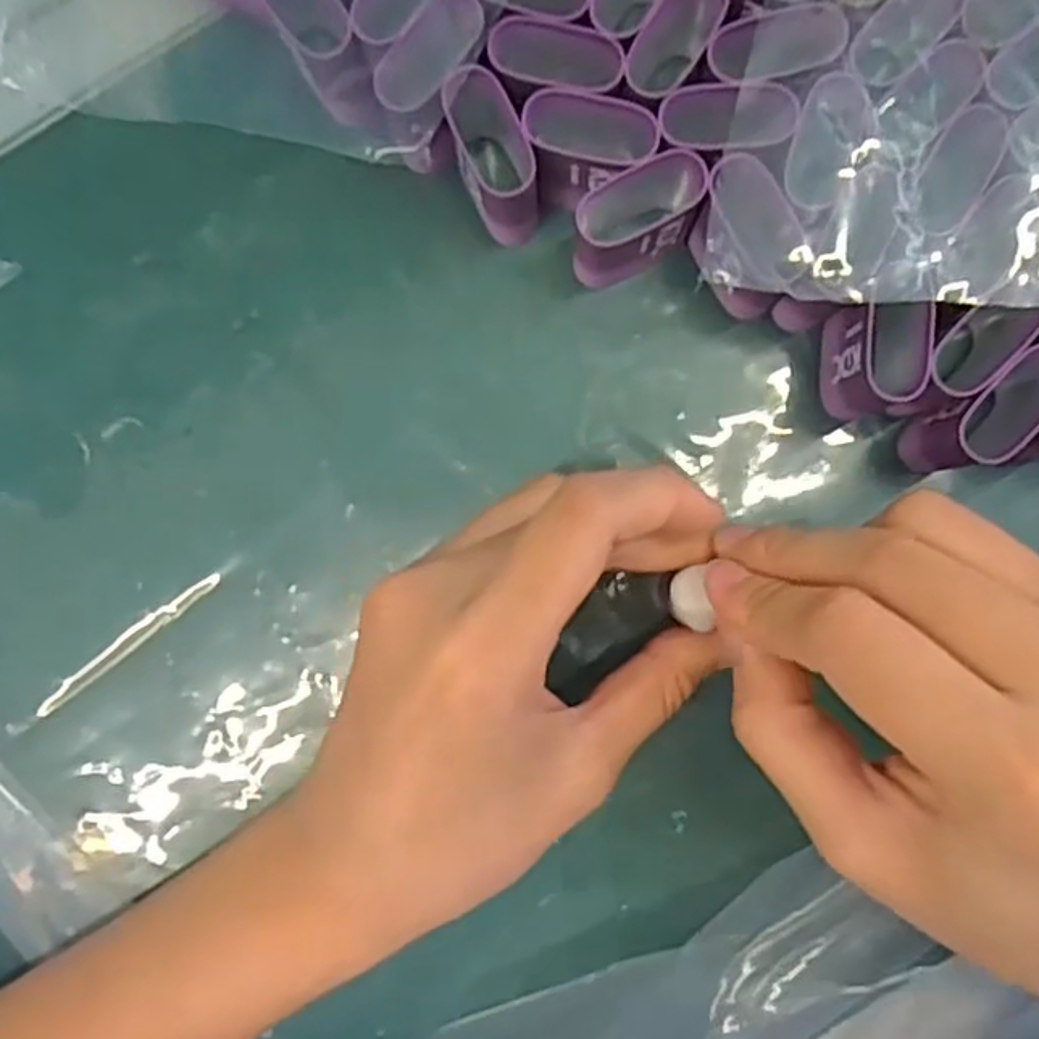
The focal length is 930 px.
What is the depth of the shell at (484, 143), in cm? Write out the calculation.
Endpoints: (457, 69), (529, 238)
Actual size ≈ 5.0 cm
Apparent size = √((529 - 457)² + (238 - 69)²) = 184 px
Depth = focal length · actual size / apparent size = 930 · 5.0 / 184 = 25.3 cm
